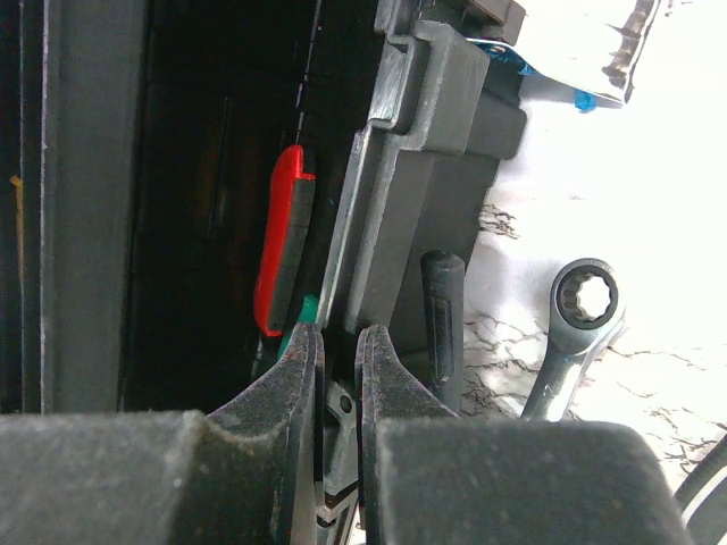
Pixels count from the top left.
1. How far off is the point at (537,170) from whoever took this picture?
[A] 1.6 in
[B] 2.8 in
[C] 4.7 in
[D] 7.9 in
D
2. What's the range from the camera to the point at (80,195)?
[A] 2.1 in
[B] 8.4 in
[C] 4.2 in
B
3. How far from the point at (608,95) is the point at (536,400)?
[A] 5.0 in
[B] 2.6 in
A
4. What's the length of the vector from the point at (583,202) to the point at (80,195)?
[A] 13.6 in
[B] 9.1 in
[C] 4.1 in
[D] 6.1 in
B
